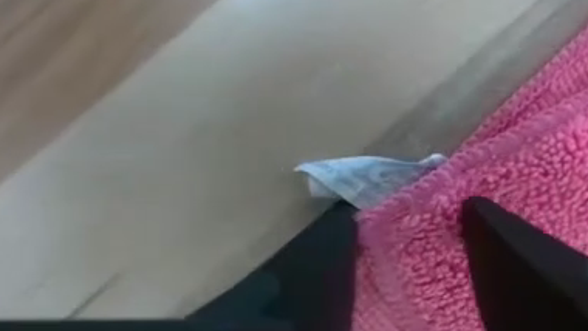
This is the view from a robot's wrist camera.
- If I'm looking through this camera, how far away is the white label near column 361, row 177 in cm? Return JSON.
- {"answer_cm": 10.5}
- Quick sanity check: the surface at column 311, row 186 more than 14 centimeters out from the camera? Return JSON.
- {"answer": false}
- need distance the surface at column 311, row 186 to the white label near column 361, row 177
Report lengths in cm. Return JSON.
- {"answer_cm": 1.1}
